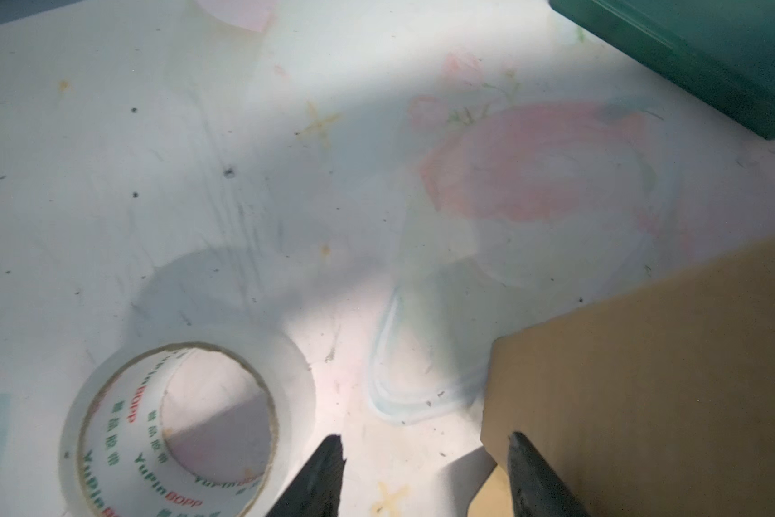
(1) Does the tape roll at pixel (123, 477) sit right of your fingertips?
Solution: no
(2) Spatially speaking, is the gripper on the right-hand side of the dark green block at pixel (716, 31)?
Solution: no
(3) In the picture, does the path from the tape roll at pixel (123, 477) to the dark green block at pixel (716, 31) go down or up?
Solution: up
